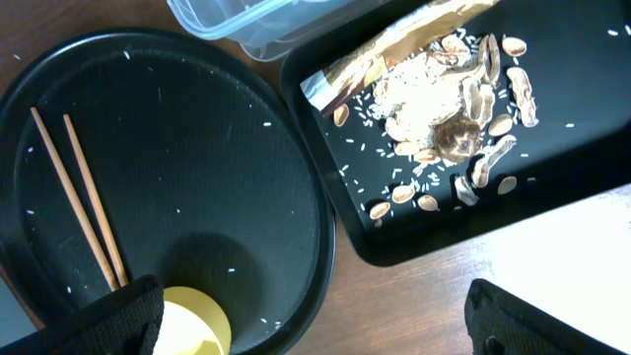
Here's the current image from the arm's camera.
Query: What's the distance from my viewpoint to the gold wrapper, in centimetres? Digits only.
Result: 24.3
Query: Is distance camera to the black tray near column 552, row 177 smaller than 65 centimetres?
Result: yes
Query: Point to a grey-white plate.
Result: not in the image
